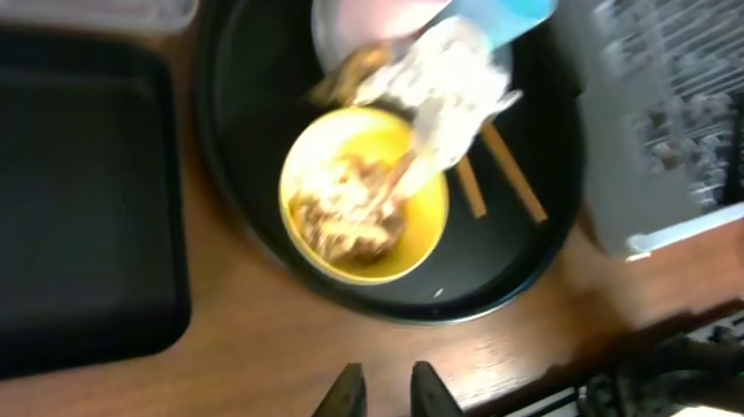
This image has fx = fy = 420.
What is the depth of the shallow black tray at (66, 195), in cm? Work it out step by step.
Real size ≈ 20.4 cm
Edges: (83, 35), (83, 365)
Apparent size = 365 − 35 = 330 px
Depth = focal length × real size / apparent size = 420 × 20.4 / 330 = 26.0 cm
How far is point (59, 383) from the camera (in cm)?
23.9
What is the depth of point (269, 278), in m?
0.298
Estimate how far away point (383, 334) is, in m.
0.328
